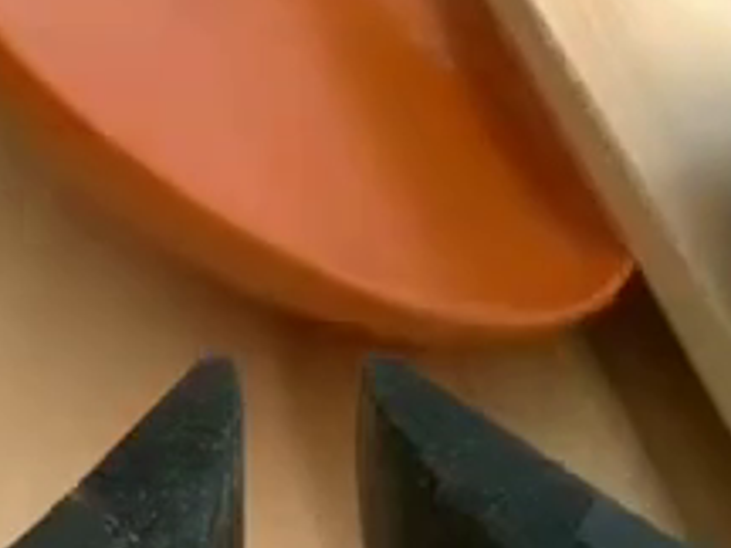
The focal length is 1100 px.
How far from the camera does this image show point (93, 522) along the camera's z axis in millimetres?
70

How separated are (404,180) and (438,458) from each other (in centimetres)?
19.9

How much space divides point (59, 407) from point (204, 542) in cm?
13.7

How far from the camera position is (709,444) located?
0.898 ft

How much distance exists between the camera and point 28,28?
0.237 metres

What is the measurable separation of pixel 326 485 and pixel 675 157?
0.117 meters

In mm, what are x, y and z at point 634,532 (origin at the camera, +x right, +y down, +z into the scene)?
(16, 16, 73)

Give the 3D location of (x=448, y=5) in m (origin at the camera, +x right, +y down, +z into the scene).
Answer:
(0.023, -0.080, 0.328)

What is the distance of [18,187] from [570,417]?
13.3 centimetres

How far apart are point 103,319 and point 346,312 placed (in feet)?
0.159

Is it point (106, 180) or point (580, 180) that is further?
point (580, 180)

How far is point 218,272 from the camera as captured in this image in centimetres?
20.5

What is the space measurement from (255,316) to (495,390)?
0.058 metres

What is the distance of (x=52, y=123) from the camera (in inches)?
7.49

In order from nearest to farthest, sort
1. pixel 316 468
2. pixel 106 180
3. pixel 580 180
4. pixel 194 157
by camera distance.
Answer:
pixel 106 180, pixel 316 468, pixel 194 157, pixel 580 180

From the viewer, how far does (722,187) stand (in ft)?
0.875

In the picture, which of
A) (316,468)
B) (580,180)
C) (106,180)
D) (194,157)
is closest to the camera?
(106,180)

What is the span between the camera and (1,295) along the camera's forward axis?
207mm

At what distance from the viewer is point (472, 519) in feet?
0.241

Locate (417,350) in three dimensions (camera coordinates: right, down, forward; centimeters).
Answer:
(1.1, 1.7, 25.1)

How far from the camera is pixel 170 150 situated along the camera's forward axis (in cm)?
24.1

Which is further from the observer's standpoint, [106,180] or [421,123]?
[421,123]
